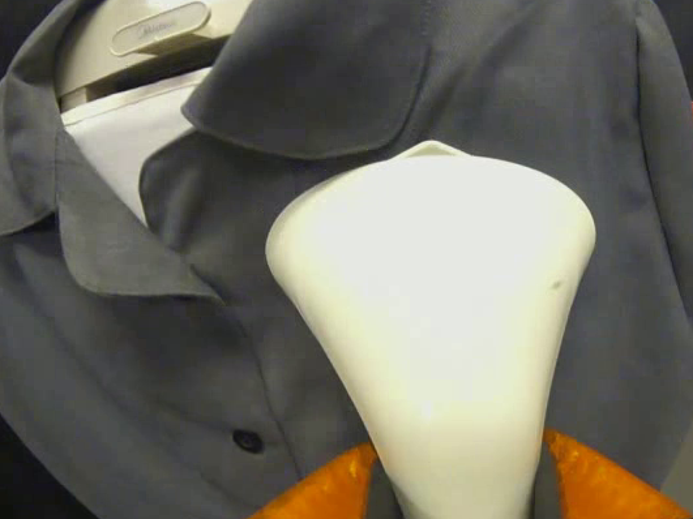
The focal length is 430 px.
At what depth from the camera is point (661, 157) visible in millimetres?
136

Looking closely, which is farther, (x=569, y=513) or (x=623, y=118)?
(x=623, y=118)

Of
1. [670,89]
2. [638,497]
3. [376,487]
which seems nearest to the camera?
[638,497]

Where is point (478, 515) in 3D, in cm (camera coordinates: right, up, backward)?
(3.0, -8.1, -9.4)

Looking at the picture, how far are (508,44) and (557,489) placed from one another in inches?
6.70

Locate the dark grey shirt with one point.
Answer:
(452,99)

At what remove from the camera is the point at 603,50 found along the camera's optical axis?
0.424 ft

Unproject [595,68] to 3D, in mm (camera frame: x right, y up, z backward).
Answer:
(92, 89, -132)

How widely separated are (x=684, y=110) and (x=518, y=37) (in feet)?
0.27

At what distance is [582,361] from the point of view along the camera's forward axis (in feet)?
0.52

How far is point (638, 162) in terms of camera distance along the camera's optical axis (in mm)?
139

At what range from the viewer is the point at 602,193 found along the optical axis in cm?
14.3

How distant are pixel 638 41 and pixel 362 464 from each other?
212mm

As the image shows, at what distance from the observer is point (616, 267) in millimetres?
151

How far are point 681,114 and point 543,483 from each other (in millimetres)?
173

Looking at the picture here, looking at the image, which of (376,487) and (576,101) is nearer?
(376,487)

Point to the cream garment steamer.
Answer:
[437, 324]

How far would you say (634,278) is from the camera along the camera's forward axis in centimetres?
14.9

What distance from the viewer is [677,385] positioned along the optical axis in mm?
148
